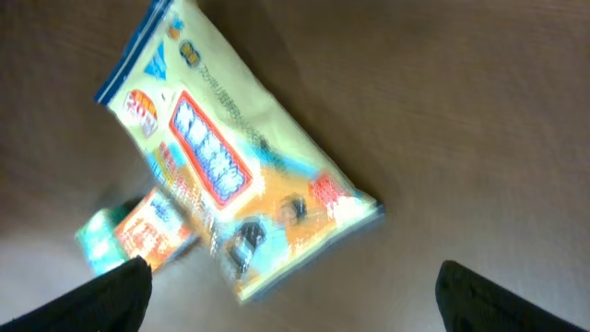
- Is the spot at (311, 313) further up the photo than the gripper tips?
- No.
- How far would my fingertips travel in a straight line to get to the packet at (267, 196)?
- 113 mm, roughly.
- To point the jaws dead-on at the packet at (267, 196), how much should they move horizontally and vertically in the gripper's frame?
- It's 17 mm to the left and 34 mm down.
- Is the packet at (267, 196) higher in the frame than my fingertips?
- Yes.
